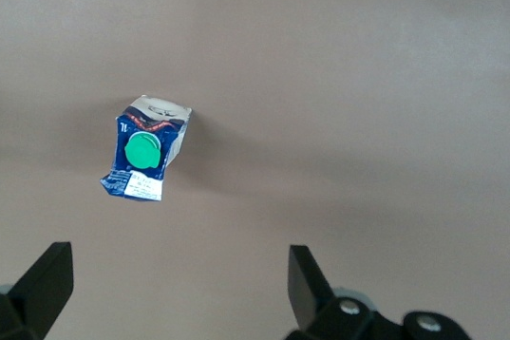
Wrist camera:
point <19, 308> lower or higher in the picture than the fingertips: Lower
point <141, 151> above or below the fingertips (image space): Above
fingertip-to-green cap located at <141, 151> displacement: Left: 5.1 cm; up: 0.9 cm; forward: 18.5 cm
